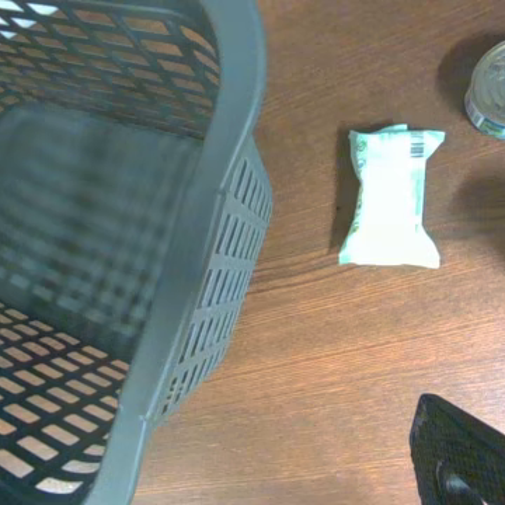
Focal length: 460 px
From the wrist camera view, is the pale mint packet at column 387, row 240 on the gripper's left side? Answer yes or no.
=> No
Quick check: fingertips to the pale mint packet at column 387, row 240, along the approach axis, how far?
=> 28.9 centimetres
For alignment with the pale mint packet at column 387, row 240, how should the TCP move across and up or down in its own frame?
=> Right 16.2 centimetres, then down 8.3 centimetres
